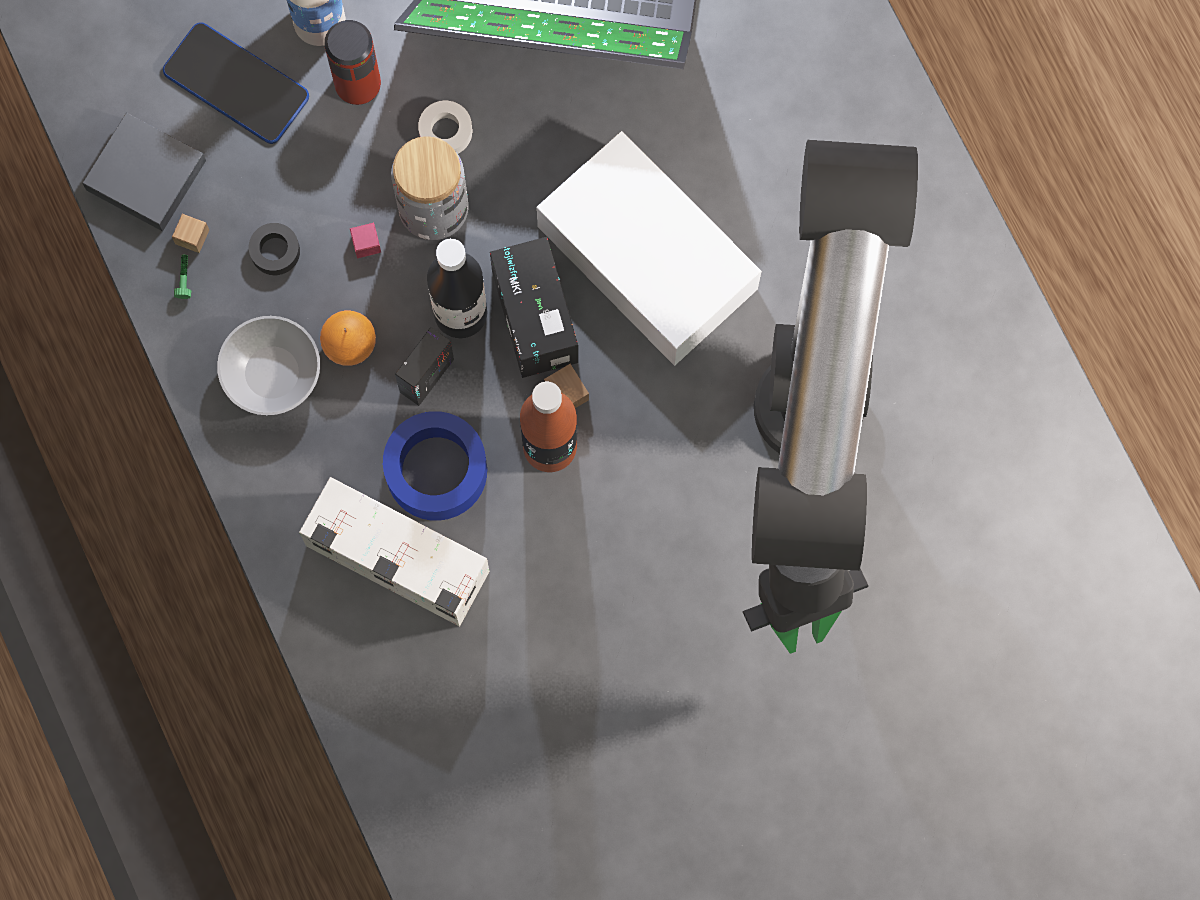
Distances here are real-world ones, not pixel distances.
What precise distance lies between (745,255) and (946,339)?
0.252 metres

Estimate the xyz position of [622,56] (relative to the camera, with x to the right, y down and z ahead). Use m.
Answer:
(0.024, -0.425, 3.004)

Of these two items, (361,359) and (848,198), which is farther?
(361,359)

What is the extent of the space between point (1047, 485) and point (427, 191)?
0.756 m

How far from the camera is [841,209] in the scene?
2.535m

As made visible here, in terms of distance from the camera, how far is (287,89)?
3172 millimetres

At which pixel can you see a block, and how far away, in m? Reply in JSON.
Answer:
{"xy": [570, 385], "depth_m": 3.072}

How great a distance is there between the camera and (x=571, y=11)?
3190mm

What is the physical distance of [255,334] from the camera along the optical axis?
10.167ft

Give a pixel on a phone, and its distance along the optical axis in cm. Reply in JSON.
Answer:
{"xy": [236, 83], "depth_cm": 317.3}

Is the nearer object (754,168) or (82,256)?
(754,168)

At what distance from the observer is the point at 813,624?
2876mm

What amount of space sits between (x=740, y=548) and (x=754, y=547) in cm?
45.7

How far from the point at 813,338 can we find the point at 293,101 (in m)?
0.860

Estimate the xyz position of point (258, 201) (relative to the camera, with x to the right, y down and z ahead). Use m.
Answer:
(-0.387, -0.281, 3.150)

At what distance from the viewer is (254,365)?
3.103 metres

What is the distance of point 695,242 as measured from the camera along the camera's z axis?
306.4 cm

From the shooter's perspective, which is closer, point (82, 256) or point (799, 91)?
point (799, 91)

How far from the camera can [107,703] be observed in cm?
312.5
